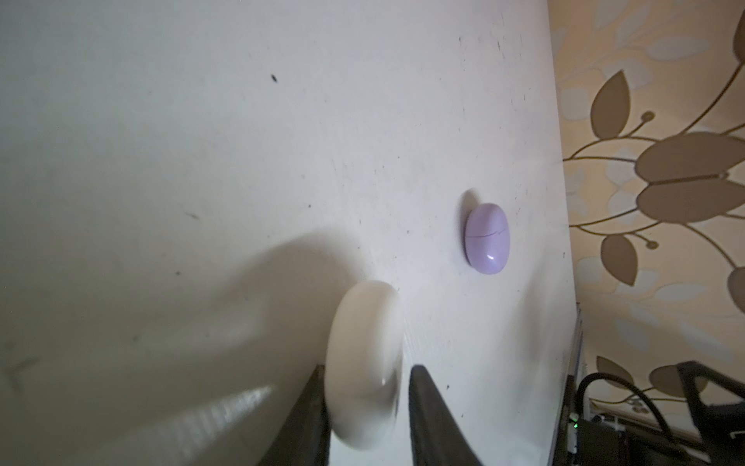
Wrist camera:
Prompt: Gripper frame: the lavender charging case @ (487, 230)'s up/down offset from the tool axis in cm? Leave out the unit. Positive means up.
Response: 1.0

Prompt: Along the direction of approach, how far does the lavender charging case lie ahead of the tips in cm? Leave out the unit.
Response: 9.4

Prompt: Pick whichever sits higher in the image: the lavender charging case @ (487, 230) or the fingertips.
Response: the lavender charging case @ (487, 230)

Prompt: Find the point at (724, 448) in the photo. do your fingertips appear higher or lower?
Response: higher

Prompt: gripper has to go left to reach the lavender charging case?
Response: no

